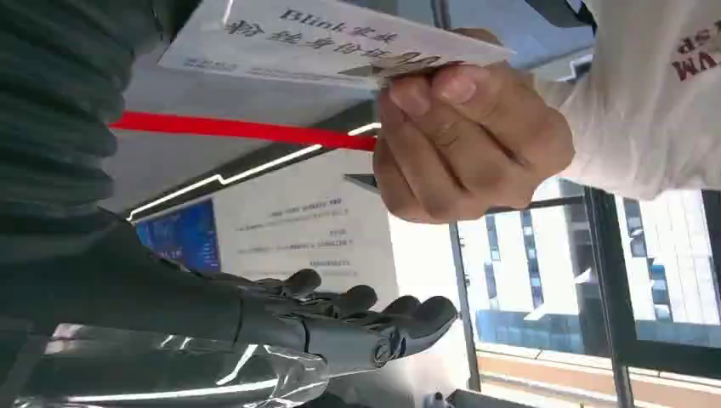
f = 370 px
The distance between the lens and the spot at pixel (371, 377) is 2934 mm.
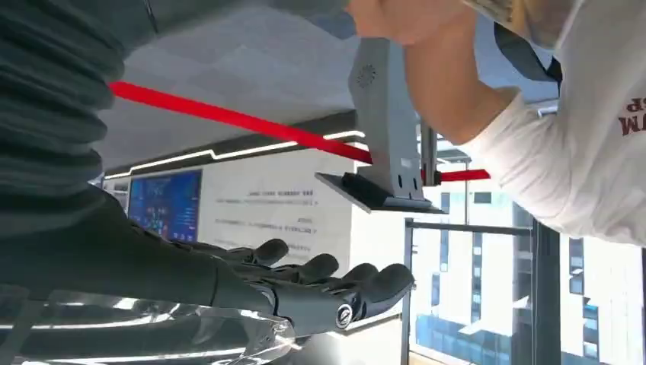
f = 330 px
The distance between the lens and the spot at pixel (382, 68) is 1168 mm.
